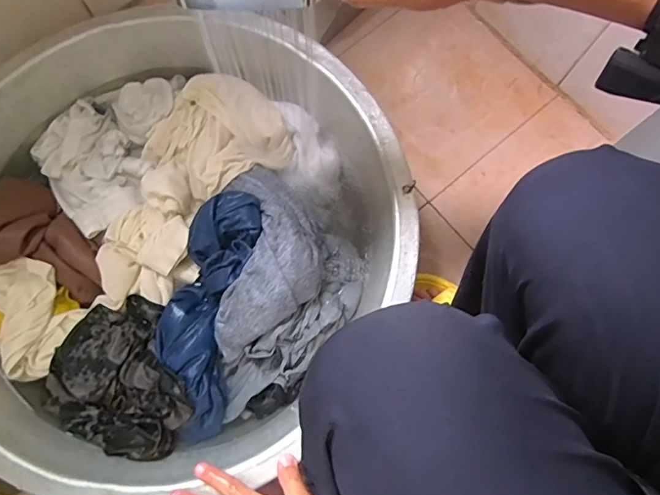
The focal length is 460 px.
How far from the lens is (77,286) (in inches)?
24.64

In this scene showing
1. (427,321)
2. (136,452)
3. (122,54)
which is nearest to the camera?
(427,321)

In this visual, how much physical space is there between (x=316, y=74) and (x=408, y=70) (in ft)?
0.795

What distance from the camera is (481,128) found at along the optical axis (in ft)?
2.584

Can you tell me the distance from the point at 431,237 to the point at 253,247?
303 mm

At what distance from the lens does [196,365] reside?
0.585 metres

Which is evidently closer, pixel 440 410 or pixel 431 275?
pixel 440 410

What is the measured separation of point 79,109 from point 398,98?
1.645 ft

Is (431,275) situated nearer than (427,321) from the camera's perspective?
No

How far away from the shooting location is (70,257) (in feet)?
2.045

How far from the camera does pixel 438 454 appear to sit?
211mm

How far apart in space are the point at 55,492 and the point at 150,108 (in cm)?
49.7

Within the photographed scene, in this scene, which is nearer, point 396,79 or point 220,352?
point 220,352

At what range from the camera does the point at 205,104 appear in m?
0.678

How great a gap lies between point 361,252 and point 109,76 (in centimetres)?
46.5

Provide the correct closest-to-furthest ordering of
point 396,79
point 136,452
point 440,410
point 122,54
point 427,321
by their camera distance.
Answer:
point 440,410
point 427,321
point 136,452
point 122,54
point 396,79

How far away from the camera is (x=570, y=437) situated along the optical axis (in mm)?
243

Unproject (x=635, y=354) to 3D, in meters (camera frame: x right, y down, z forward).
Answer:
(0.152, 0.053, 0.229)

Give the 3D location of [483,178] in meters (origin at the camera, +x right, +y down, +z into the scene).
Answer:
(0.253, -0.115, 0.763)

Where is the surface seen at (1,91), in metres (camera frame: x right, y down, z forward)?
(-0.448, -0.212, 0.637)

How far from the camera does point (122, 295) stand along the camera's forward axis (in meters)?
0.621

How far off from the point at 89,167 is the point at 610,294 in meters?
0.661

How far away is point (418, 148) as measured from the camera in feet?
2.565
